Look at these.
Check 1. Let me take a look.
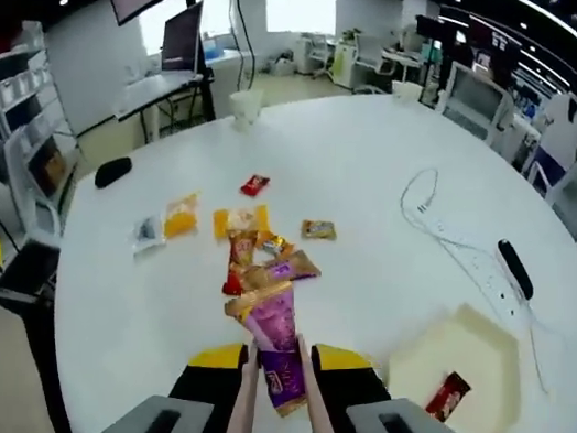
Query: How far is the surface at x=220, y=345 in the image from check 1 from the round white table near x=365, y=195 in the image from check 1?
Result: 0.291 m
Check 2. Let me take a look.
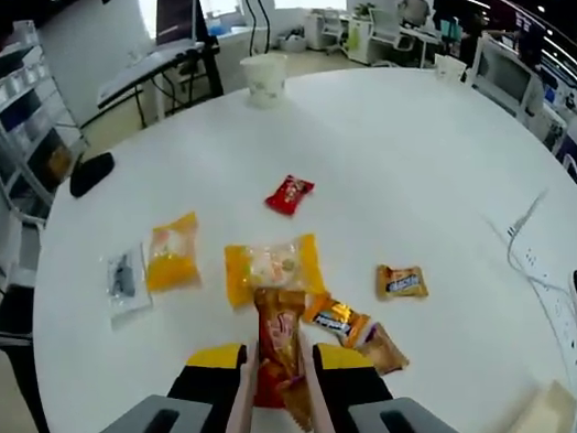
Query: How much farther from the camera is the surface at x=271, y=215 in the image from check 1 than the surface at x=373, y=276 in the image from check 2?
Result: 0.150 m
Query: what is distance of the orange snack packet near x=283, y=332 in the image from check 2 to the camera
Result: 0.119 m
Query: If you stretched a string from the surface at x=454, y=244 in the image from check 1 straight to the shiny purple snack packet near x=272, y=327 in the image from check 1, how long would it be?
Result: 0.312 m
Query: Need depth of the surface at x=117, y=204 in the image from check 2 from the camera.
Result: 0.246 m
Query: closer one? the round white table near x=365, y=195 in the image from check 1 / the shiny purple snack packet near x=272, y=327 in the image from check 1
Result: the shiny purple snack packet
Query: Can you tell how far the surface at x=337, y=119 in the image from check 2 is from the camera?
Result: 0.321 m
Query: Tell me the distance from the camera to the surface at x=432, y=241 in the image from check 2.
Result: 0.187 m
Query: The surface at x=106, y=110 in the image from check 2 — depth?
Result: 2.977 m
